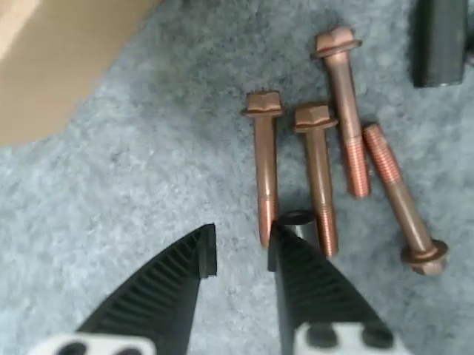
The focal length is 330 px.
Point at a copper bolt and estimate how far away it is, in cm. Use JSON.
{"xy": [264, 106], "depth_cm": 13.7}
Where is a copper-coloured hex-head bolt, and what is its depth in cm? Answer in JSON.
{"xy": [425, 254], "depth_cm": 15.2}
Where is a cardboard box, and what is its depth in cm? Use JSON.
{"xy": [58, 44], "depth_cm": 10.6}
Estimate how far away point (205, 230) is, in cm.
12.2
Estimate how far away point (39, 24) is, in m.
0.092
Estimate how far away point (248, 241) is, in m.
0.172
